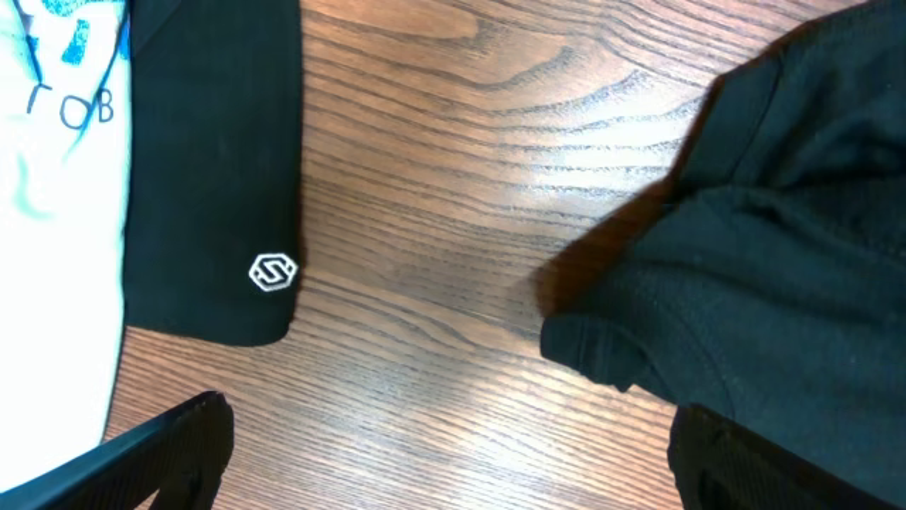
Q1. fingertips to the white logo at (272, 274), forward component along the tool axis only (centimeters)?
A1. 10.5 centimeters.

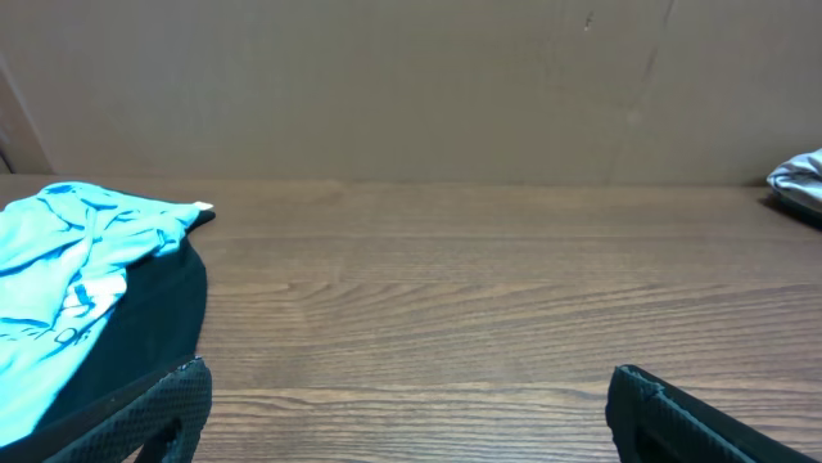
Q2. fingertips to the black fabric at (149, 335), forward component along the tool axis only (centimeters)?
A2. 18.4 centimeters.

